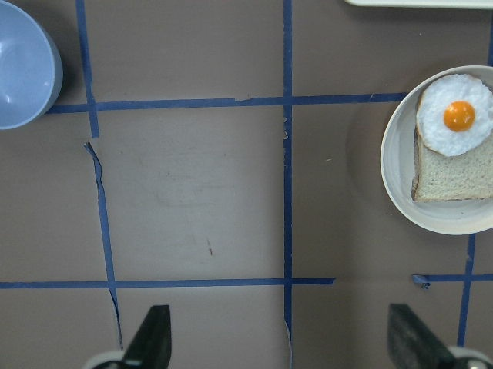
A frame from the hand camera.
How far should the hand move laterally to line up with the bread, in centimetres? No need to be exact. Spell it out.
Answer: twenty-five centimetres to the right
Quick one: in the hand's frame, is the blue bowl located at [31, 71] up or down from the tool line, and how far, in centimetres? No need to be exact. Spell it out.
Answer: seventeen centimetres up
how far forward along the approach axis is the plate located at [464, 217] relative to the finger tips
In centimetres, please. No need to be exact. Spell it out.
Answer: twenty-nine centimetres
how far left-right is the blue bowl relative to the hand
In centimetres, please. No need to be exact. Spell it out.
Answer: twenty-eight centimetres to the left
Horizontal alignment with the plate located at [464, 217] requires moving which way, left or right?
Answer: right
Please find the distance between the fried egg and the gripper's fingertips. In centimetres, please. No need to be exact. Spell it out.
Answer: thirty-six centimetres
